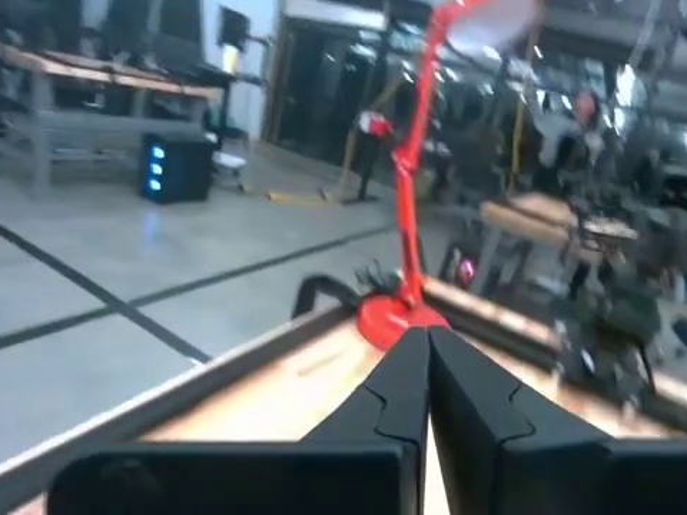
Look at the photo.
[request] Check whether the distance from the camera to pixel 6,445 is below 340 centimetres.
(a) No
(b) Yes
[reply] (b) Yes
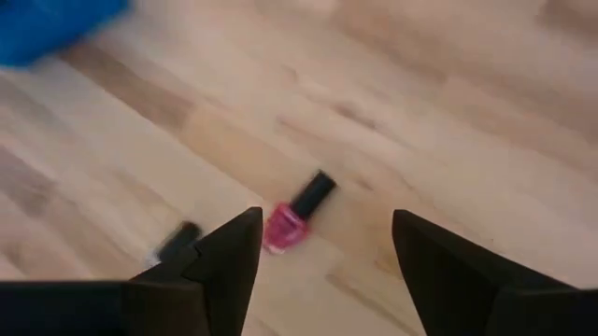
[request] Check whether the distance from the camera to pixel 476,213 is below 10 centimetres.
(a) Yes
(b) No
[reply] (b) No
